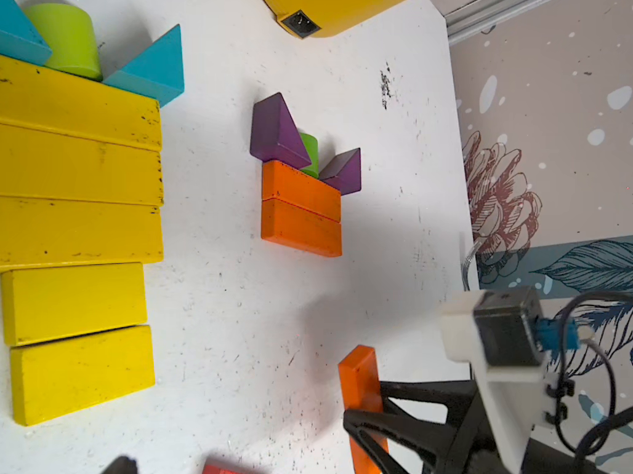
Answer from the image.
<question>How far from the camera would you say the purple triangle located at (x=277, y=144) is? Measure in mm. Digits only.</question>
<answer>302</answer>
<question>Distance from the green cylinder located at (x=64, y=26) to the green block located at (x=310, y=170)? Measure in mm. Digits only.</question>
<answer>198</answer>
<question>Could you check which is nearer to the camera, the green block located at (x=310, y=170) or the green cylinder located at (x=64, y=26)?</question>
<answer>green cylinder</answer>
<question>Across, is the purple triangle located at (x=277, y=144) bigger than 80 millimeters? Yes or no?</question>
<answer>no</answer>
